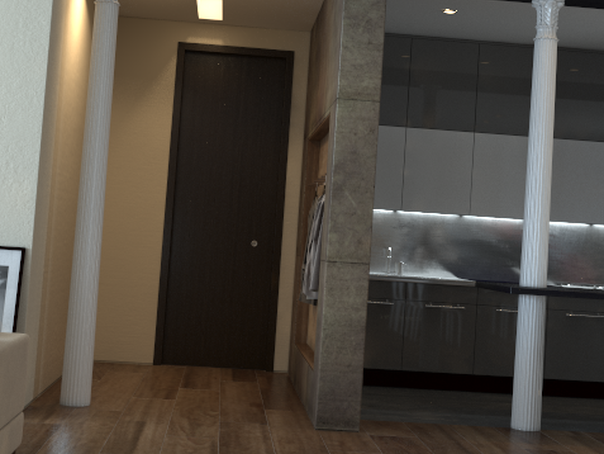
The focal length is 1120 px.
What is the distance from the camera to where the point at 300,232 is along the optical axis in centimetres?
941

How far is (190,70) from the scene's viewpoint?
9.89m

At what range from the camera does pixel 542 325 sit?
745 centimetres

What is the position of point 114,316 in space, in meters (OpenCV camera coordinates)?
(-1.61, 0.76, 9.73)

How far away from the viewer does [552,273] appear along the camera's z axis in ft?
33.2

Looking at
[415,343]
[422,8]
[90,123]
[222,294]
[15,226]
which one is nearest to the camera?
[15,226]

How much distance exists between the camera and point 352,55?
22.8 feet

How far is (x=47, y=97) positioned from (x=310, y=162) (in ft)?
9.62

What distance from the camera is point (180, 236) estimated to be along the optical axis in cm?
986

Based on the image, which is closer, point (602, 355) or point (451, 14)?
point (451, 14)

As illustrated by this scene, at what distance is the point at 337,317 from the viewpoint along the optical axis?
273 inches

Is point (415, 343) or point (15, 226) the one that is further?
point (415, 343)

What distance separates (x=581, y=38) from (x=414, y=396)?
330cm

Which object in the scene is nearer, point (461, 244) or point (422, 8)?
point (422, 8)

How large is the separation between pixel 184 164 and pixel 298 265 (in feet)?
4.60

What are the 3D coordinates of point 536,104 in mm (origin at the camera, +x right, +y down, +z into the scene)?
(1572, -820, 7481)

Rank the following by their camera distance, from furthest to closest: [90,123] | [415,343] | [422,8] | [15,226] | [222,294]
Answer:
[222,294] → [415,343] → [422,8] → [90,123] → [15,226]

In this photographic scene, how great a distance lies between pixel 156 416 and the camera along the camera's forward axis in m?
7.02

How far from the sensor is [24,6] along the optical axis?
6.81 metres

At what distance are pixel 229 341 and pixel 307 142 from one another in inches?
74.7

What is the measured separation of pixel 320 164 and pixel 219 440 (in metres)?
3.31

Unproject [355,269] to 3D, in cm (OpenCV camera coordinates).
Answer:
(33, 26, 693)

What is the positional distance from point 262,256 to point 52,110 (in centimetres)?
320
